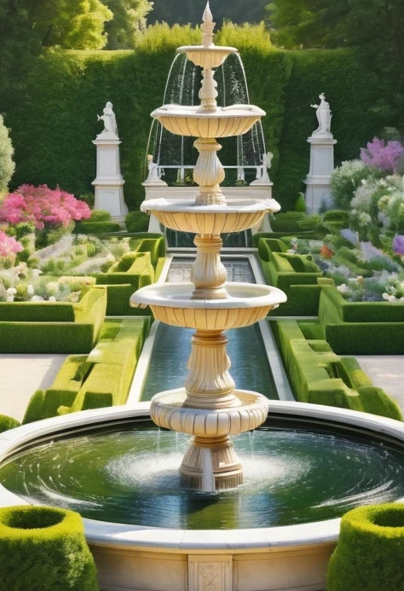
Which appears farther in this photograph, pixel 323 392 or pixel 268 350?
pixel 268 350

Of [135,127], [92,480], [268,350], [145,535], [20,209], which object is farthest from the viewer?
[135,127]

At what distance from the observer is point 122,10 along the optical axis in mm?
39338

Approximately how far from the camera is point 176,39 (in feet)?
102

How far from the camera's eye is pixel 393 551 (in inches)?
280

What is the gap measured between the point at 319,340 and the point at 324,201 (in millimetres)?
13924

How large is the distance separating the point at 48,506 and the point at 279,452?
272 cm

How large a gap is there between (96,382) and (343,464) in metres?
3.24

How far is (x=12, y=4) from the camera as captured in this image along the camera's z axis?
101ft

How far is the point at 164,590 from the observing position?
7.88m

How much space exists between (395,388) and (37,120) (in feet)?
61.0

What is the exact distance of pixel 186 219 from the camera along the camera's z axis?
9.20 meters

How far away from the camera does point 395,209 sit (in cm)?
2225

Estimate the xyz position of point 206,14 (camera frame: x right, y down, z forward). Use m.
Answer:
(0.04, -2.17, 9.48)

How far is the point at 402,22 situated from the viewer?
30.7 m

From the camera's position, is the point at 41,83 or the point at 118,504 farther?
the point at 41,83

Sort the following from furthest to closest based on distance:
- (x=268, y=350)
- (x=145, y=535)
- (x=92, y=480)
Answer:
(x=268, y=350), (x=92, y=480), (x=145, y=535)

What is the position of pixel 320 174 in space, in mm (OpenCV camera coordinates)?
(2934, -2985, 30420)

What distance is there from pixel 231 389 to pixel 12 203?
16.3 metres

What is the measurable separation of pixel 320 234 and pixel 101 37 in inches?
481

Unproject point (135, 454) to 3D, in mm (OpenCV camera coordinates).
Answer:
(-553, 1333, 10443)

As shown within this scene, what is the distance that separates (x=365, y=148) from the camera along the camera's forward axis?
1212 inches

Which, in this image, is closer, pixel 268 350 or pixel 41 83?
pixel 268 350
